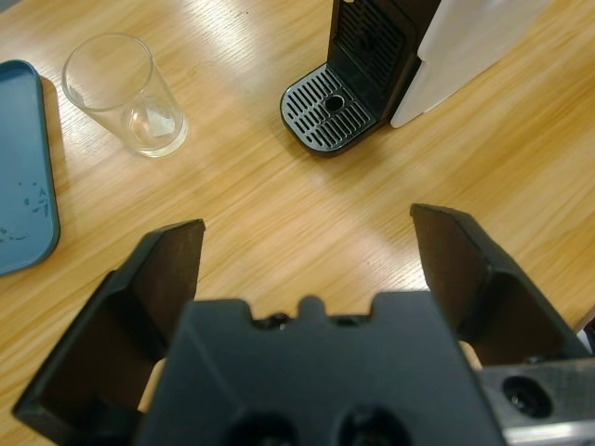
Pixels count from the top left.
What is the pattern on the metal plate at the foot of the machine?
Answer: Rows of slots around a round hole
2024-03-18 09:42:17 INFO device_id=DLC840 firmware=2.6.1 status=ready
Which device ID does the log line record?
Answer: The log line records the device ID DLC840.
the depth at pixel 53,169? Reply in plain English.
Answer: Pixel 53,169 sits 280 millimeters from the camera.
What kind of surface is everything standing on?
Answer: Everything is standing on a light brown surface that looks like wood.
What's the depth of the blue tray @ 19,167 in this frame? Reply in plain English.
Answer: The distance from the camera to the blue tray @ 19,167 is 278 millimeters.
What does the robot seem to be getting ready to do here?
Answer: Possibly making coffee
